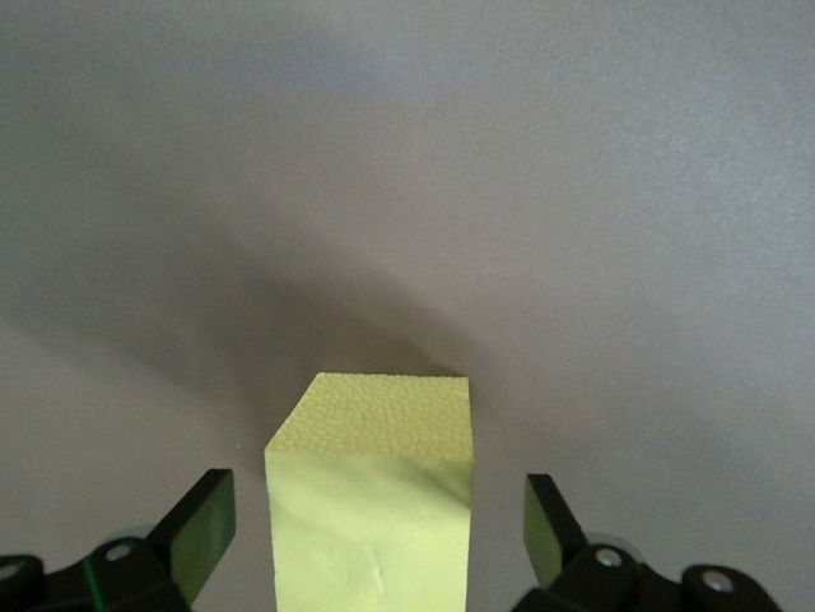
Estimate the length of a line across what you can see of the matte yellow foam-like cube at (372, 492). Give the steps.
Physical span ~ 5.7 cm
Endpoints: (269, 492), (470, 492)
Span in the image = 470 - 269 = 201 px
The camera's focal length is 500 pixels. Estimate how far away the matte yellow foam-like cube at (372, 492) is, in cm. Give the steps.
Distance = focal length * physical span / span in the image = 500 * 5.7 / 201 = 14.2 cm
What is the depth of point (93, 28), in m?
0.16
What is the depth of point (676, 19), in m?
0.14
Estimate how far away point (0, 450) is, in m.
0.23
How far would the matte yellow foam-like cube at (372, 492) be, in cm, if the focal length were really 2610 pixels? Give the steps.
Distance = focal length * physical span / span in the image = 2610 * 5.7 / 201 = 74.0 cm
